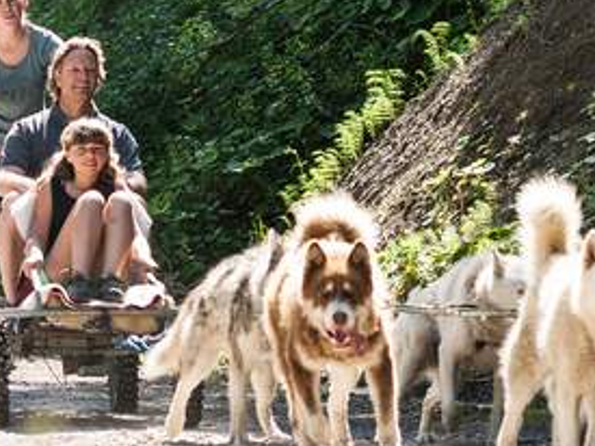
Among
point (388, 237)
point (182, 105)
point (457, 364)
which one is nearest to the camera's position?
point (457, 364)

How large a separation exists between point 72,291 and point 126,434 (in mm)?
946

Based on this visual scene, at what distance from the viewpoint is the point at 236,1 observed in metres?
25.8

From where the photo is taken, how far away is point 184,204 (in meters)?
23.0

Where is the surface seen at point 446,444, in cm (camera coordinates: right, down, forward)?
(96, 143, 1434)

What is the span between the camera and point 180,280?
21.9m

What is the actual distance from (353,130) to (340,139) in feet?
0.63

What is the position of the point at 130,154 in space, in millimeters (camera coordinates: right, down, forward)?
(-1082, -445, 14610)

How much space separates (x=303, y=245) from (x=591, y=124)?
22.2 ft

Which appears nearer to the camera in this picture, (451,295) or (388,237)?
(451,295)

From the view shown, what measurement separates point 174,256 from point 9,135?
785cm

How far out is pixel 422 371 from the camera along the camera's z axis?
15.8 metres

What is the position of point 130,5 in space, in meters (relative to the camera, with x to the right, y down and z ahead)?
(-2.34, -3.06, 31.51)

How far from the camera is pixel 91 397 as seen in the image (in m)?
16.8

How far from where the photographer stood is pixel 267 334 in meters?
12.4

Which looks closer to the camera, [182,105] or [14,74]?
[14,74]

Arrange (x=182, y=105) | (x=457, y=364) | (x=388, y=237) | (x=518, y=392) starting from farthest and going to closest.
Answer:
(x=182, y=105), (x=388, y=237), (x=457, y=364), (x=518, y=392)

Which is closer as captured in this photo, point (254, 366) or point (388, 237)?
point (254, 366)

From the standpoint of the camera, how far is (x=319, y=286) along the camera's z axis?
11.7m

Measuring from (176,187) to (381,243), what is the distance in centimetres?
462

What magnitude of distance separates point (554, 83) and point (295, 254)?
24.3ft

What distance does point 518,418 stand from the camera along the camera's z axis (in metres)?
11.7

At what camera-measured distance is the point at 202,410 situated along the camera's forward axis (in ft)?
50.7
